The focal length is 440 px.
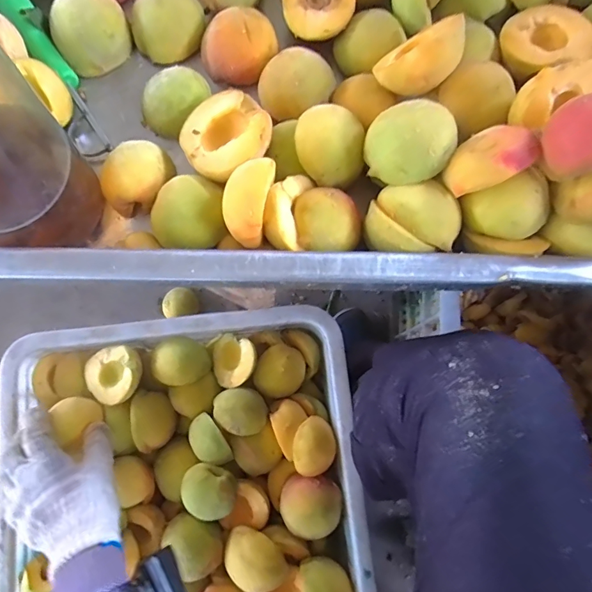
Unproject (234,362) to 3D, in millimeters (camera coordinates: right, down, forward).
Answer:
(-68, 73, 464)

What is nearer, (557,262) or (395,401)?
(557,262)

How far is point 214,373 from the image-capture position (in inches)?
18.71

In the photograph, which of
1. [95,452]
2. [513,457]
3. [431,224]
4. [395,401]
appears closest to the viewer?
[513,457]

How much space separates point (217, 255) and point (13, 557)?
1.244ft

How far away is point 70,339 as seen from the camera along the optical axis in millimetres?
446

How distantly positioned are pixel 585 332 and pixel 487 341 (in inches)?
15.97

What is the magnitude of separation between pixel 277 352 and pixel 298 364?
27mm

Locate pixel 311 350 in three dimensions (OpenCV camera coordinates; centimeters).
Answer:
(1.7, 6.2, 48.9)

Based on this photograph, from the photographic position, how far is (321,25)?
0.363 meters

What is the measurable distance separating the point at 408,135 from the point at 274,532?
38.4 cm

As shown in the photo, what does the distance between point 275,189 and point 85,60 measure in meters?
0.212

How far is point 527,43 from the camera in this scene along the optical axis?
0.366 m

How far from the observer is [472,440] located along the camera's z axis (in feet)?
0.891

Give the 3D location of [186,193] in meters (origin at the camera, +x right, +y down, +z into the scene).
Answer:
(-0.079, -0.074, 0.313)

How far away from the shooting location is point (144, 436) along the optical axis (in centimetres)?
43.8

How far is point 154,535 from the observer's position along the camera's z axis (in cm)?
44.1

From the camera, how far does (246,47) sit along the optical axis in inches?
14.10

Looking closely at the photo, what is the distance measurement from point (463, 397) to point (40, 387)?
0.430m

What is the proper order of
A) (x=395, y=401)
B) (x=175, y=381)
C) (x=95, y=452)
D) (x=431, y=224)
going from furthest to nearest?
(x=175, y=381) > (x=95, y=452) > (x=395, y=401) > (x=431, y=224)

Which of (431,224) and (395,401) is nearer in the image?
(431,224)

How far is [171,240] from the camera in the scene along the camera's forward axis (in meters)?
0.323

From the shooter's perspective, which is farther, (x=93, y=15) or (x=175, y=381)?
(x=175, y=381)
